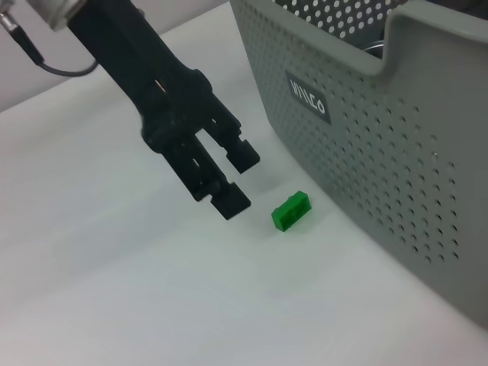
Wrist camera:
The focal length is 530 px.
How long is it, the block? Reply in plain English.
The longest measurement of the block is around 3.4 cm.
